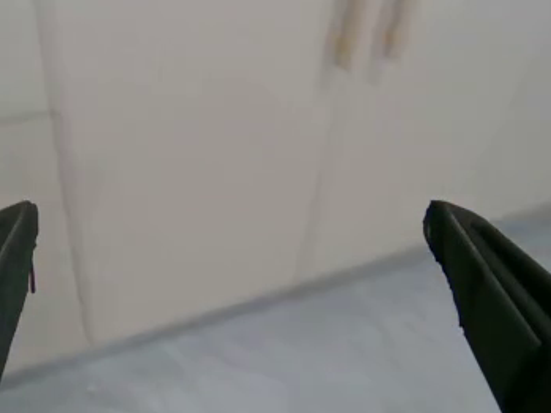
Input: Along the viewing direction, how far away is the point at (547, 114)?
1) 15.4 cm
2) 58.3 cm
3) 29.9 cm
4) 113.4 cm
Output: 4
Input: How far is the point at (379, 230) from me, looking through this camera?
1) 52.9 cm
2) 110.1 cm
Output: 2
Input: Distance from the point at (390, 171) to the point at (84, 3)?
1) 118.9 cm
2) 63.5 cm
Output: 2
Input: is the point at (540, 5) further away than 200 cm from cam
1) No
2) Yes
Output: 1
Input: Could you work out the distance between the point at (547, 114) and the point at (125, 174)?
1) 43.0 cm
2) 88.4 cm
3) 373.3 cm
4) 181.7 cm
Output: 2
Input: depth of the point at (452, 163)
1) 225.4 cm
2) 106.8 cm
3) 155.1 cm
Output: 2
